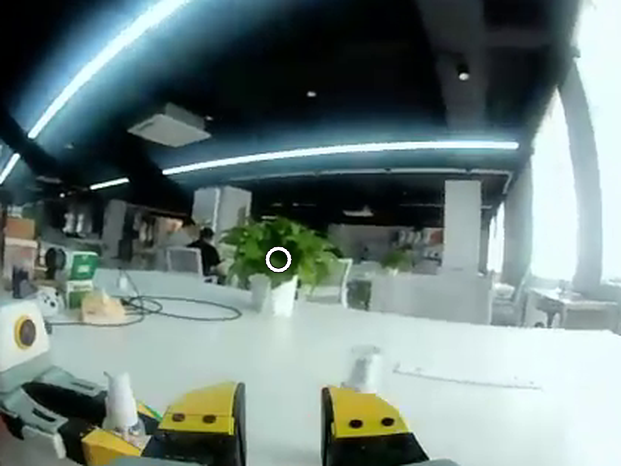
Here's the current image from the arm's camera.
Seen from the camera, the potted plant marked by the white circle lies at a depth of 93.9 centimeters.
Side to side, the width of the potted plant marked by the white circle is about 27.4 centimeters.
